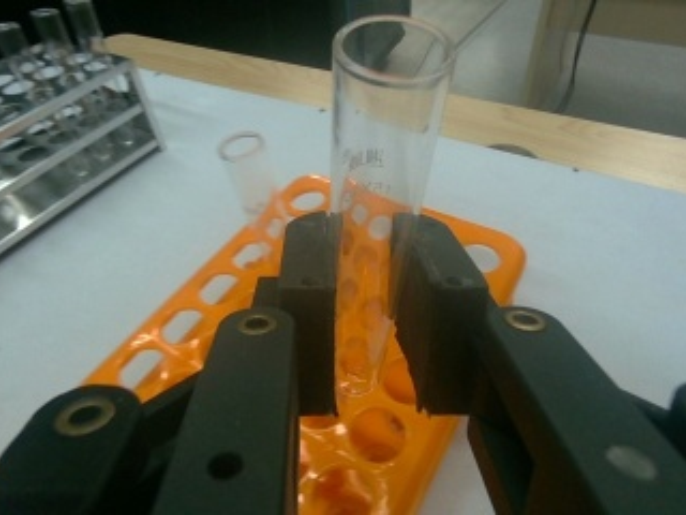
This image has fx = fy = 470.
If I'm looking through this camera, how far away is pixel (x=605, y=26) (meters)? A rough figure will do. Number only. 1.26
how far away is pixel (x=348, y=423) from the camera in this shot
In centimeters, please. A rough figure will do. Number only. 15
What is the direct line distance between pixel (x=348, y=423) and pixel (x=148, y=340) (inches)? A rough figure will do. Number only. 3
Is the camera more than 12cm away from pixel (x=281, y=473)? Nope.
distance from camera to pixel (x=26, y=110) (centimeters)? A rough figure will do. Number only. 28
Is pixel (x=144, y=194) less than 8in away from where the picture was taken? Nope.
